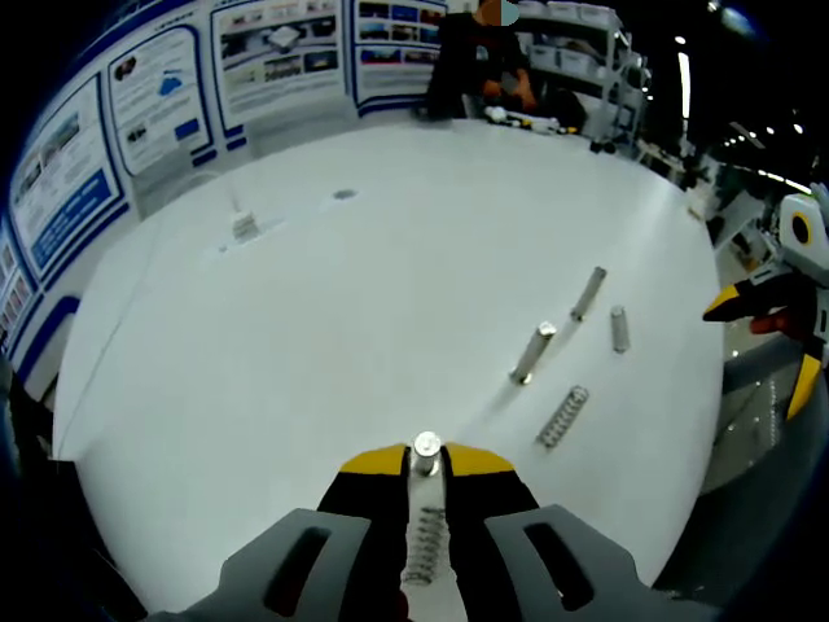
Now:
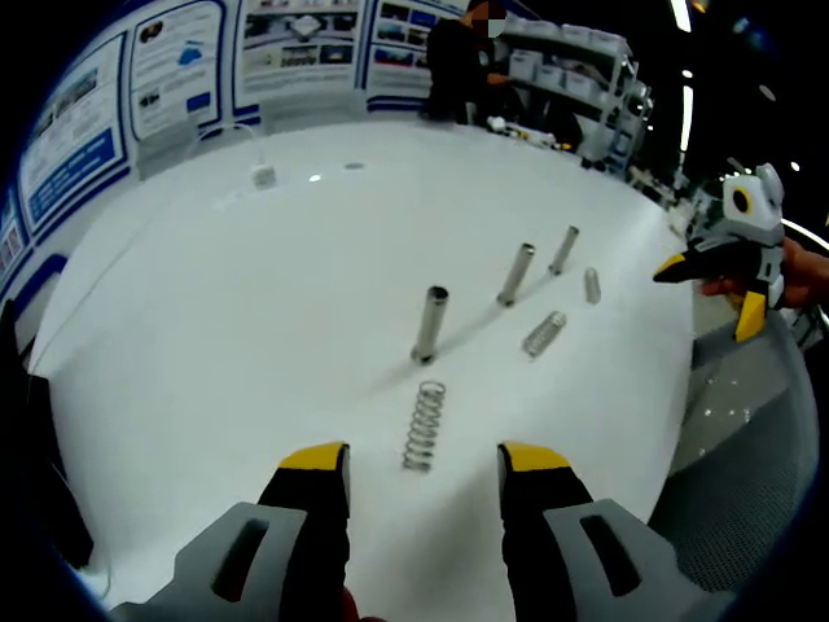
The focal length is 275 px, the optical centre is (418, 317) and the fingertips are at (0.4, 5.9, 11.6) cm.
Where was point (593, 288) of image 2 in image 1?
[621, 331]
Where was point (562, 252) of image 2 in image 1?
[587, 296]
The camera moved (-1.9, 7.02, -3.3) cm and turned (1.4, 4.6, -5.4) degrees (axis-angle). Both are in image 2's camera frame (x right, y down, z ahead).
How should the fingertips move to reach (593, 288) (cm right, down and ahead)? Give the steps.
In image 1: (621, 331)
Lens distortion: too large to triangulate
Estimated depth ≈ 25.8 cm
Right of the camera ≈ 19.2 cm
Down from the camera ≈ -3.2 cm
From the fingertips = (right, down, depth) - fingertips = (19.2, -3.2, 25.8) - (0.4, 5.9, 11.6) = (18.8, -9.1, 14.2) cm
Between the fingers? no
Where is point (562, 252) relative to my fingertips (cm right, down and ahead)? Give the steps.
In image 1: (587, 296)
Lens distortion: too large to triangulate
Estimated depth ≈ 26.1 cm
Right of the camera ≈ 15.4 cm
Down from the camera ≈ -7.0 cm
From the fingertips = (right, down, depth) - fingertips = (15.4, -7.0, 26.1) - (0.4, 5.9, 11.6) = (15.0, -12.9, 14.5) cm
Between the fingers? no
